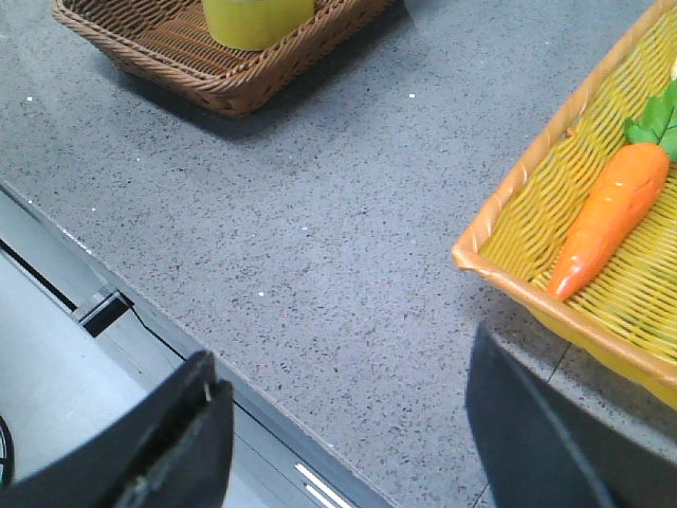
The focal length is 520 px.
Query: Question for the scene: gripper goes 13 cm ahead in its facing direction — is the carrot at pixel [608, 216] still beyond it? (Y/N)
Result: Y.
Query: For alignment with the carrot at pixel [608, 216], what lateral step should the arm take?
Result: Right 16.7 cm.
